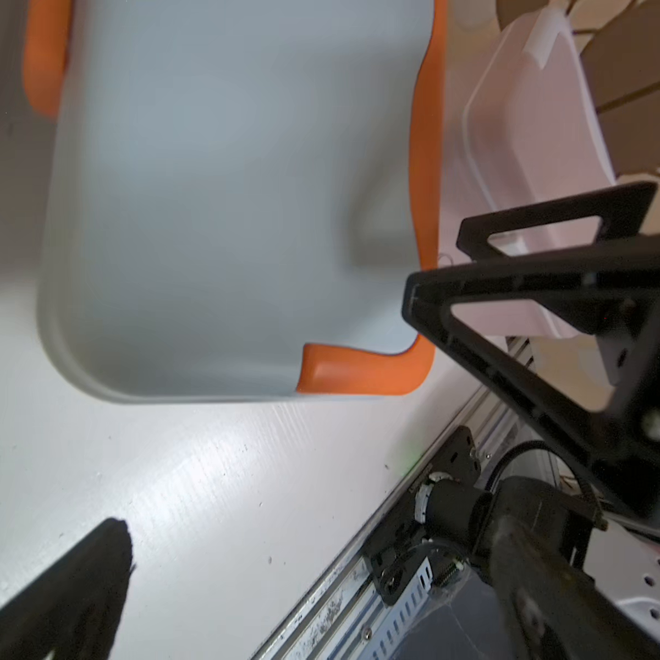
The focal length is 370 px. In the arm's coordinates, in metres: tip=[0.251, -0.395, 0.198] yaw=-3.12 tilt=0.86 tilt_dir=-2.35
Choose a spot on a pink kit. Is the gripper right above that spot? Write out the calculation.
Pink kit: at (523, 171)
Where the gripper would land: (133, 435)
Gap right in the picture ~ 0.185 m
Gap up in the picture ~ 0.156 m
Picture right, in the arm's axes = (cos(yaw), sin(yaw)) = (cos(-3.12), sin(-3.12)) = (-1.000, -0.022)
Picture up, in the arm's axes = (-sin(yaw), cos(yaw)) = (0.022, -1.000)
Move = gap right * picture right + gap up * picture up = 0.185 * (-1.000, -0.022) + 0.156 * (0.022, -1.000) = (-0.182, -0.160) m
Target = tip + move = (0.251, -0.395) + (-0.182, -0.160) = (0.069, -0.555) m
Length of the move = sqrt((-0.182)**2 + (-0.160)**2) = 0.242 m
Lined up (within 0.02 m)? 0.242 >= 0.02, so no
